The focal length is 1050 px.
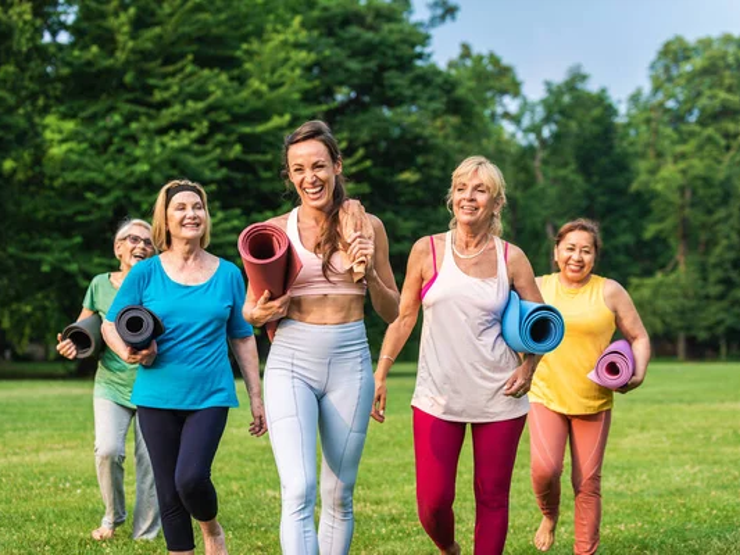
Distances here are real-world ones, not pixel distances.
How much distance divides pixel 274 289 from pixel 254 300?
0.15 m

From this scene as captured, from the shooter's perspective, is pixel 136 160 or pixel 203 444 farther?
pixel 136 160

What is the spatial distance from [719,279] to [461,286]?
6205 centimetres

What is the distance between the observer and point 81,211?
33.9m

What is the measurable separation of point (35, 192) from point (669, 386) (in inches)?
842

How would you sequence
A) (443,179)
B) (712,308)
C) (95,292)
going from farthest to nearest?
(712,308) → (443,179) → (95,292)

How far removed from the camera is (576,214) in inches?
2833

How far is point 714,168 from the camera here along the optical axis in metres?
65.8

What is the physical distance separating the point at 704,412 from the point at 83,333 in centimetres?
1687

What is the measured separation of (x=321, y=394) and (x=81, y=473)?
702cm

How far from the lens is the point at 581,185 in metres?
70.7

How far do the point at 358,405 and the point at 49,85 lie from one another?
31010 mm

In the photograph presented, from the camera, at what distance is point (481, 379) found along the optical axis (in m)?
5.78

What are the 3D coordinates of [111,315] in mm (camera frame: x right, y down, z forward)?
(-1502, 222, 6070)

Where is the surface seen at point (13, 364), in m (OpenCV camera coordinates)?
(-18.71, 4.55, 54.65)

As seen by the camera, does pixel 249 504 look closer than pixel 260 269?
No

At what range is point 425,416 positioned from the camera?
5915mm

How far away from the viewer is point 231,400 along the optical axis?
19.7 feet

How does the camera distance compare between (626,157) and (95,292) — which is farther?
(626,157)

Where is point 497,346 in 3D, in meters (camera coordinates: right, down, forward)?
(0.71, 0.38, 5.82)

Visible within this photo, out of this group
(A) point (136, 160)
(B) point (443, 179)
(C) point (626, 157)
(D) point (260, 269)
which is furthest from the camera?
(C) point (626, 157)

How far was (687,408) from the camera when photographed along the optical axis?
22.5 m

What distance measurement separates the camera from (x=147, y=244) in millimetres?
7965
